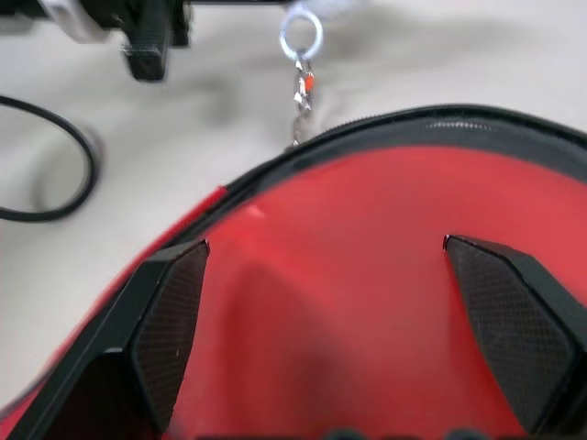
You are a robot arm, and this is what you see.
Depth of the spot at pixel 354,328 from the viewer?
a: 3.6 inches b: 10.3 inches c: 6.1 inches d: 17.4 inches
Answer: a: 3.6 inches
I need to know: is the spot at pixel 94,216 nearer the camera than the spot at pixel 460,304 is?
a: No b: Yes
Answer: a: No
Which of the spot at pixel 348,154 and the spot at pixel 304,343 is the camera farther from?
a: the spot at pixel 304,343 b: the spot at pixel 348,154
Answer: b: the spot at pixel 348,154
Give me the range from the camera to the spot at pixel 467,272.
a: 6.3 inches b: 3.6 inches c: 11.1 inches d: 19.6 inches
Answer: b: 3.6 inches
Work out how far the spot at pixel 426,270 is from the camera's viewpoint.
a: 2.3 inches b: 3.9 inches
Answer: b: 3.9 inches
